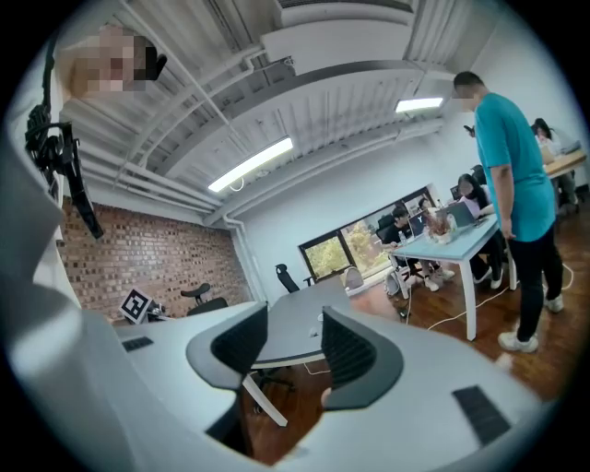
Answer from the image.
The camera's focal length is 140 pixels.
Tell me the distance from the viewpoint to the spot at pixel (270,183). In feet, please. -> roughly 7.7 ft
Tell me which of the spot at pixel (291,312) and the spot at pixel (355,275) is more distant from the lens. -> the spot at pixel (355,275)
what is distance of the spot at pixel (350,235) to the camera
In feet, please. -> roughly 9.4 ft
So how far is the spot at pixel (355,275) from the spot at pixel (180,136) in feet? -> roughly 11.8 ft
